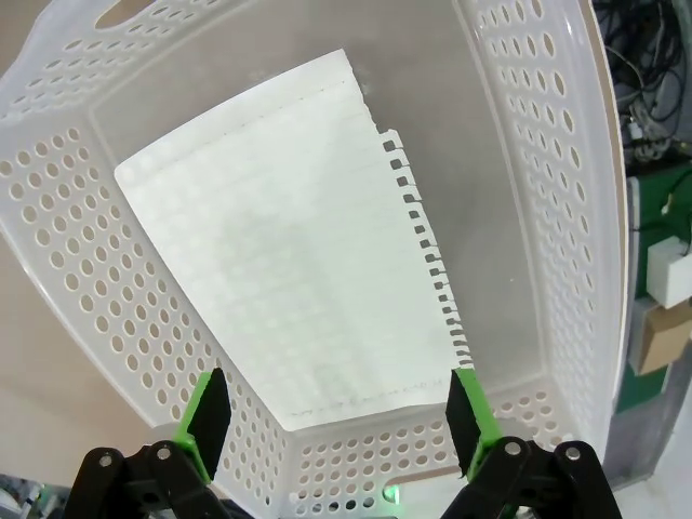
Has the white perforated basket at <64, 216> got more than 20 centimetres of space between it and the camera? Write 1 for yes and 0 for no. 0
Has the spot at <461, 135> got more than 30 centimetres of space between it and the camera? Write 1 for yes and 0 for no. 0
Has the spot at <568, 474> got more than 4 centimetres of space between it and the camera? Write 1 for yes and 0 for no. 1
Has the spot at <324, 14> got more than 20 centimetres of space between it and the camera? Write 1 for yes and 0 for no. 0
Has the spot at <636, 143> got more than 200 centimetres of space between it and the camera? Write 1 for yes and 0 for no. 0
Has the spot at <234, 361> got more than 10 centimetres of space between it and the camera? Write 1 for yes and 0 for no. 1
